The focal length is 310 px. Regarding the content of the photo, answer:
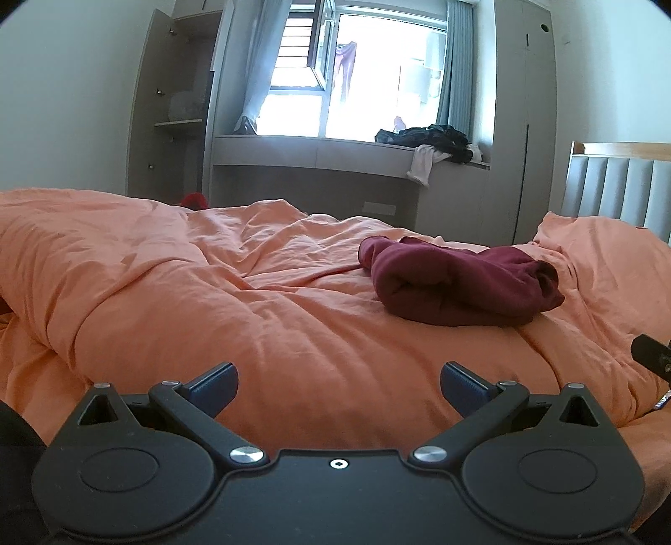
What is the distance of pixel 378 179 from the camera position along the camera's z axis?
2372 mm

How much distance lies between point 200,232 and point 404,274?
62.0cm

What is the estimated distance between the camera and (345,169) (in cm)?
188.9

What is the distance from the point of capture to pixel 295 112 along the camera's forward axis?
2.329m

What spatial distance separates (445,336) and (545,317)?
0.198 meters

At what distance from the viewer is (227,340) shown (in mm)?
251

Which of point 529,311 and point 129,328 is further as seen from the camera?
point 529,311

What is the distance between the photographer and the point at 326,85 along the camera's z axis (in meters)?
2.209

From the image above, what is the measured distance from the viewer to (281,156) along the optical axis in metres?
1.863

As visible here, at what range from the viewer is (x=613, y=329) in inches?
16.07

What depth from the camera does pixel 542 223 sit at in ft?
3.354

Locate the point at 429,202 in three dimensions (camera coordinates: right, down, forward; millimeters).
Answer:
(556, -581, 1919)

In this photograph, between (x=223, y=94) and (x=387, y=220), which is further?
(x=387, y=220)

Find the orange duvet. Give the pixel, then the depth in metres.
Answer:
[210,294], 0.298 metres

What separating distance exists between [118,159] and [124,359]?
1.987 metres

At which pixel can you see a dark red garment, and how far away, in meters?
[457, 283], 0.298 meters

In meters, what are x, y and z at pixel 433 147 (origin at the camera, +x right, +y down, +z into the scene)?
(0.568, -0.915, 1.789)

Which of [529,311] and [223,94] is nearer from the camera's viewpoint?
[529,311]

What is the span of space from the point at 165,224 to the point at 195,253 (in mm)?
302
